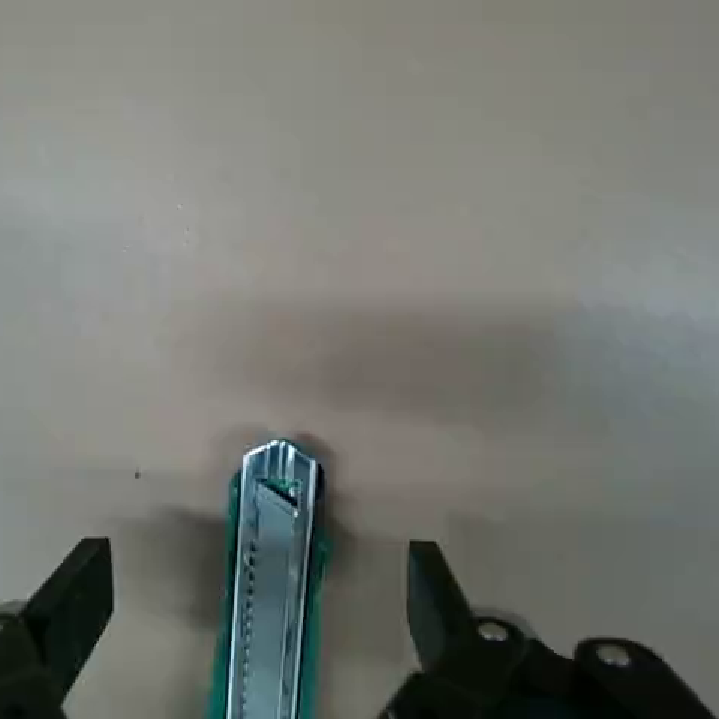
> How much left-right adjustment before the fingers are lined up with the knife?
right 0.4 cm
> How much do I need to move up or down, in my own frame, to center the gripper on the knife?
down 1.0 cm
